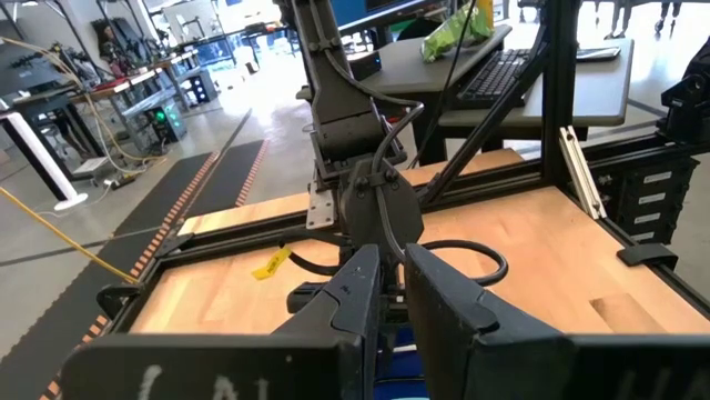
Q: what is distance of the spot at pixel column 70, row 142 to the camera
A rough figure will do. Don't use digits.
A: Four hundred two centimetres.
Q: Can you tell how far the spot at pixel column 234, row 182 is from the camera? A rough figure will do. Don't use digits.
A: Two hundred ninety-seven centimetres.
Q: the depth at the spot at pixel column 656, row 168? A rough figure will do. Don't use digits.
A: Sixty centimetres.
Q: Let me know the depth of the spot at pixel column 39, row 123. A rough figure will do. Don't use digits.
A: Three hundred fifty-three centimetres.
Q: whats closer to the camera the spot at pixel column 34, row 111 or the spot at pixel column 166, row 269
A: The spot at pixel column 166, row 269.
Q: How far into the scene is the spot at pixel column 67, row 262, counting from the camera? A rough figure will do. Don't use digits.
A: Two hundred forty-five centimetres.
